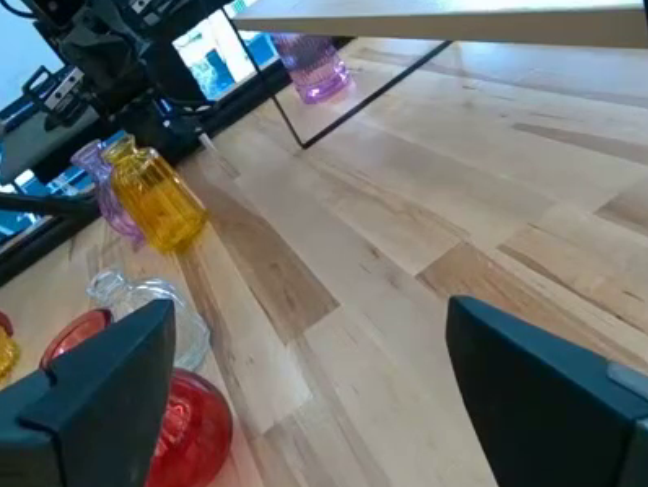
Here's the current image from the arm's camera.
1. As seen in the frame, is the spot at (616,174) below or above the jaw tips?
In the frame, the spot at (616,174) is above the jaw tips.
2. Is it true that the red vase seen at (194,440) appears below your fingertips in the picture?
Yes.
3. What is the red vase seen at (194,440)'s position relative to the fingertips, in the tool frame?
To get to the red vase seen at (194,440): 4.7 centimeters left, 13.7 centimeters down and 11.5 centimeters forward.
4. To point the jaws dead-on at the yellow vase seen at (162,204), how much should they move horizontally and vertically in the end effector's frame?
Aligning the claw with the yellow vase seen at (162,204) in the gripper's own frame takes 11.0 centimeters left and 10.0 centimeters down.
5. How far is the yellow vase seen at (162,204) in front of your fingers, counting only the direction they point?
Roughly 38.5 centimeters ahead of the tips.
